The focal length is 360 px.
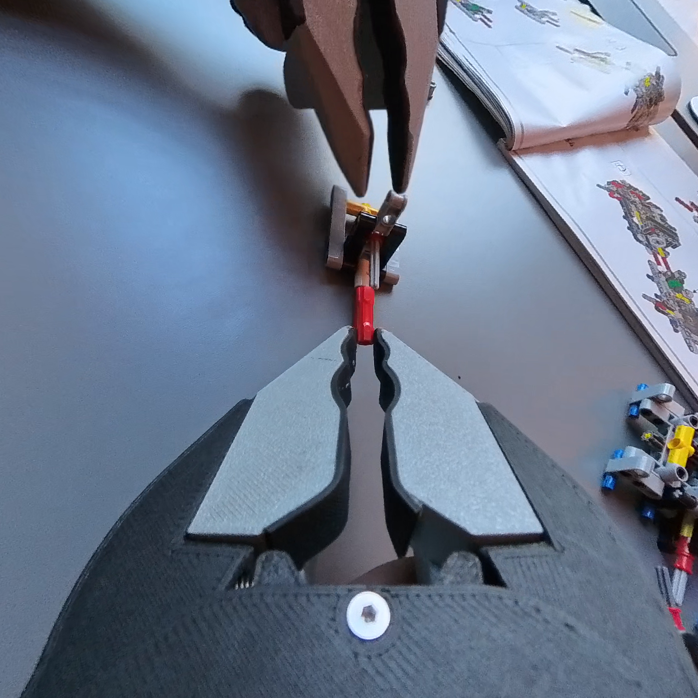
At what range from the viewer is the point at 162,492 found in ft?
0.234

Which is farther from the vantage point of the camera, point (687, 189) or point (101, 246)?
point (687, 189)

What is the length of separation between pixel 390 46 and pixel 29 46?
0.197m

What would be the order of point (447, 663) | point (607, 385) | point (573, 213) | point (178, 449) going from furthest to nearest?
point (573, 213), point (607, 385), point (178, 449), point (447, 663)

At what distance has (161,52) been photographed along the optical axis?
0.234m

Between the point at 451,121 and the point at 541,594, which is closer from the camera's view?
the point at 541,594

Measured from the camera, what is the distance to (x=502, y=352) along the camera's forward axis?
200 mm

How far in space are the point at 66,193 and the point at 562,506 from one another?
232 millimetres

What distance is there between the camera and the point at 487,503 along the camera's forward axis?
0.067 m

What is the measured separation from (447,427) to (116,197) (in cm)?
19.3

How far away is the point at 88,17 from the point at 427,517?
0.326 m

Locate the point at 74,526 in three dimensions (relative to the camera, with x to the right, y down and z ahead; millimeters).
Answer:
(-96, 63, 128)

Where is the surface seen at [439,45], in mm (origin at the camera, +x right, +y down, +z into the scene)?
(74, -243, 301)

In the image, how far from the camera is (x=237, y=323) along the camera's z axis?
0.173 m

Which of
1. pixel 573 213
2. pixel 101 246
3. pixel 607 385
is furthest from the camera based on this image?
pixel 573 213

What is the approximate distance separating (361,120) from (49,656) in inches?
7.22

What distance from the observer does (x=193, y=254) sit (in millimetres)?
183

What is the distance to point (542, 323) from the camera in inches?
8.52

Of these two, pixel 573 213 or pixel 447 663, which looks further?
pixel 573 213

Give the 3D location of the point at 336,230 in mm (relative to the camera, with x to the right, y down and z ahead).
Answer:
(-6, -62, 196)

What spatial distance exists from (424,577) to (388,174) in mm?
227

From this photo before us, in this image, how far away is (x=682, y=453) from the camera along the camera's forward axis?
169 mm

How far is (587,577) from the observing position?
5.4cm
